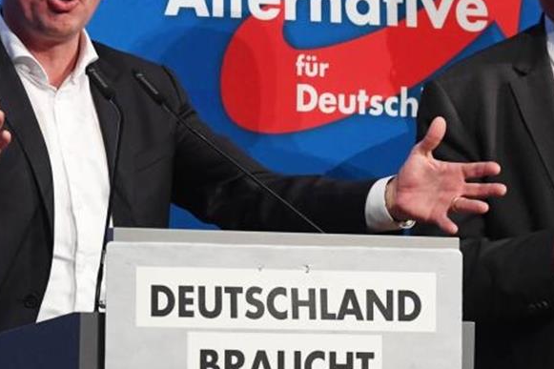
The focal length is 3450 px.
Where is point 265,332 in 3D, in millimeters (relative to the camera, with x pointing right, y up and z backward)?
(-12, -160, -3728)

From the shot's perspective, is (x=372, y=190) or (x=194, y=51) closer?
(x=372, y=190)

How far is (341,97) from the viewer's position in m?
7.61

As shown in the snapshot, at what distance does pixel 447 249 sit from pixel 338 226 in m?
2.51

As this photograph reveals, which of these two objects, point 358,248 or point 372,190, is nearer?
point 358,248

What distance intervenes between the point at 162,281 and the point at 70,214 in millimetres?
3027

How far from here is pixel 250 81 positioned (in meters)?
7.52

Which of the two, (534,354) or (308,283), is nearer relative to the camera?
(308,283)

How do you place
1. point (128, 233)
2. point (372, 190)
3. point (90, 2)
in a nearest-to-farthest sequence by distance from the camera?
1. point (128, 233)
2. point (372, 190)
3. point (90, 2)

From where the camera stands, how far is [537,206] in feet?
21.7

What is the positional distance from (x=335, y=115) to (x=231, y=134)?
27 cm

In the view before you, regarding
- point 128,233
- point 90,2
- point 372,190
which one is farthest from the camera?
point 90,2

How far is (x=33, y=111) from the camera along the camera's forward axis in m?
6.82

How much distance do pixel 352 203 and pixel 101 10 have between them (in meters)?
1.26

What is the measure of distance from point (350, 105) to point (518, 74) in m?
0.81

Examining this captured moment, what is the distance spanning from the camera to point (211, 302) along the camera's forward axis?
3.72 m

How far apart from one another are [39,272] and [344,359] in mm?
2913

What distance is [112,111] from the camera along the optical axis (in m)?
6.98

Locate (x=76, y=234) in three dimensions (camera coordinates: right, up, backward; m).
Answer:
(-0.39, -0.10, -6.65)

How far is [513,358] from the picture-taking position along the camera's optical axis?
6.43m

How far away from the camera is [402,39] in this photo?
25.2 feet

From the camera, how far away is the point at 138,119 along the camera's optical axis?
276 inches

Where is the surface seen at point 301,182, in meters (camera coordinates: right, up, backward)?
(0.05, 0.00, -6.70)
